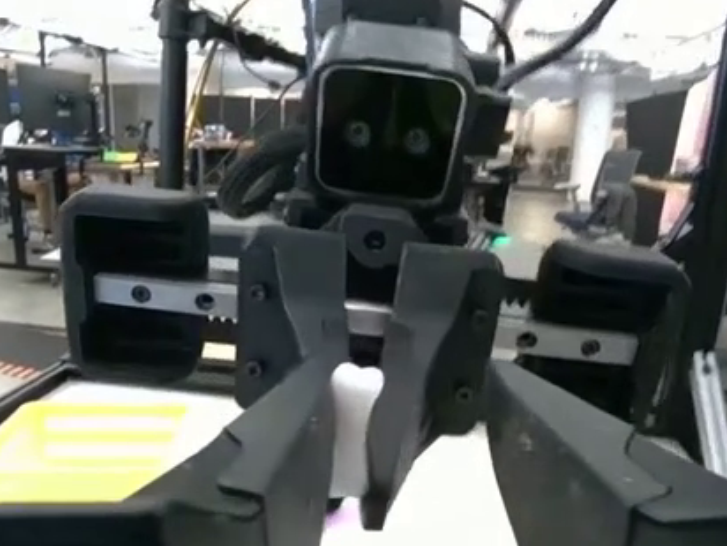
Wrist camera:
Prompt: Camera-to-spot at pixel (66, 113) range, in m? Reply in plain English.
Response: Measured from the camera, the spot at pixel (66, 113) is 3.89 m away.

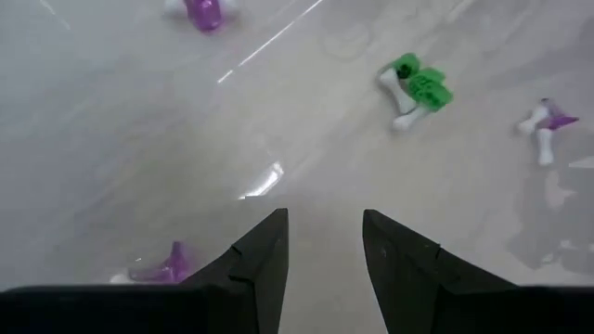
Prompt: Camera-to-spot at pixel (427, 16) range, in m? Reply in plain English.
Response: Measured from the camera, the spot at pixel (427, 16) is 0.17 m away.

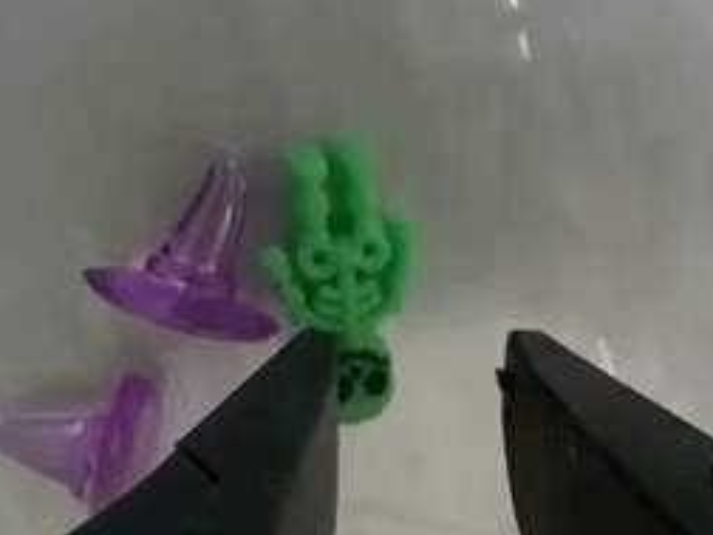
Prompt: Camera-to-spot at pixel (394, 383) range, in m? Reply in plain English.
Response: Measured from the camera, the spot at pixel (394, 383) is 0.12 m away.

